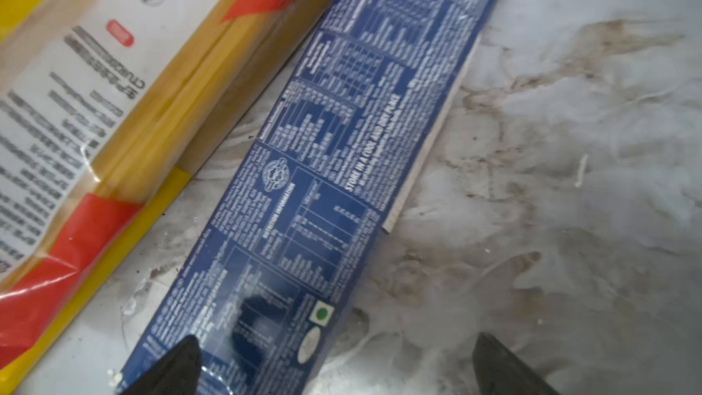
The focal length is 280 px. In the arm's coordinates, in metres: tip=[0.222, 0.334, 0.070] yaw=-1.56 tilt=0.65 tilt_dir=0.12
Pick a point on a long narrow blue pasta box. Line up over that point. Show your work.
Long narrow blue pasta box: at (260, 291)
Where the gripper would land: (338, 331)
Offset right in the image ≈ -0.031 m
Offset up in the image ≈ 0.014 m
Image right, in the arm's axes = (cos(yaw), sin(yaw)) = (cos(-1.56), sin(-1.56)) = (0.011, -1.000)
Image up, in the arm's axes = (-sin(yaw), cos(yaw)) = (1.000, 0.011)
Move = offset right * image right + offset up * image up = -0.031 * (0.011, -1.000) + 0.014 * (1.000, 0.011) = (0.014, 0.031) m
New position = tip + move = (0.222, 0.334) + (0.014, 0.031) = (0.236, 0.365) m
Length of the move = sqrt(0.014^2 + 0.031^2) = 0.034 m
Already lined up (within 0.02 m)? 0.034 >= 0.02, so no
